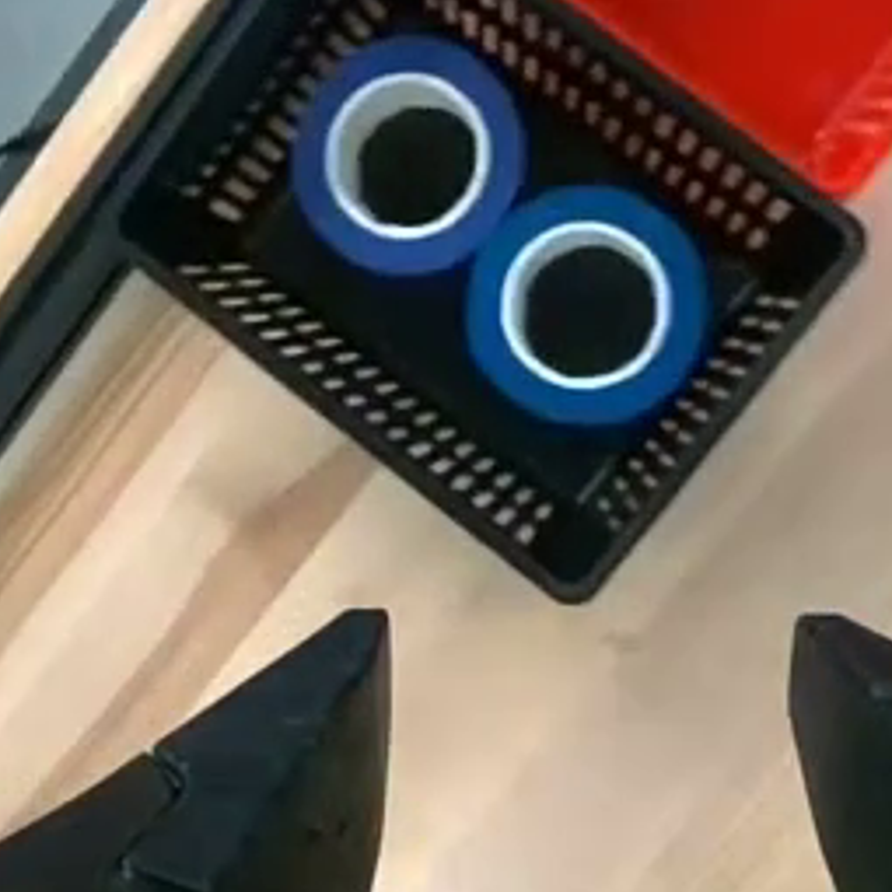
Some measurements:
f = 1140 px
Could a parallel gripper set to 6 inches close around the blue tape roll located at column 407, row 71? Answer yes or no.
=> Yes
